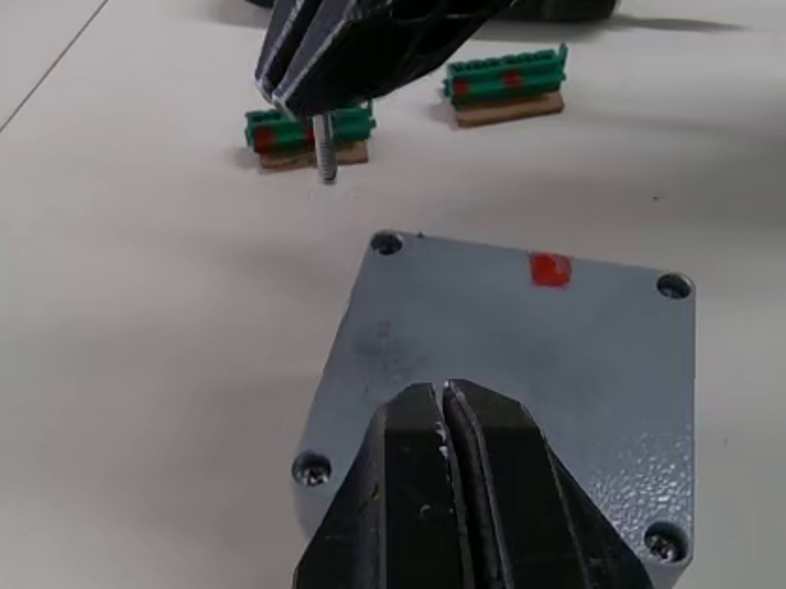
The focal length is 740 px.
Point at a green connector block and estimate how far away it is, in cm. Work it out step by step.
Location: (531, 72)
Edge pixels: (443, 87), (565, 67)
Size in the image = sqrt((565 - 443)^2 + (87 - 67)^2) = 124 px
Actual size: about 4.9 cm
Depth = focal length * actual size / size in the image = 740 * 4.9 / 124 = 29.2 cm
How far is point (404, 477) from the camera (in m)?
0.069
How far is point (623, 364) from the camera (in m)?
0.148
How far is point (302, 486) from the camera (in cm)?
13.7
